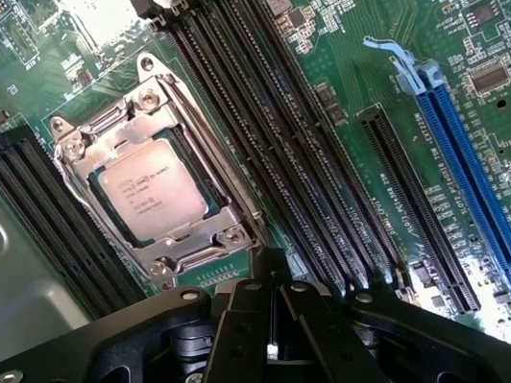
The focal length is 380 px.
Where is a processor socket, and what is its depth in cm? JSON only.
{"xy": [147, 166], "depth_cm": 16.3}
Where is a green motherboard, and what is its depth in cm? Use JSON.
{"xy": [56, 37], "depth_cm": 16.3}
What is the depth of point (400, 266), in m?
0.15
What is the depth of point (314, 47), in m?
0.14
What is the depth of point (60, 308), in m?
0.21
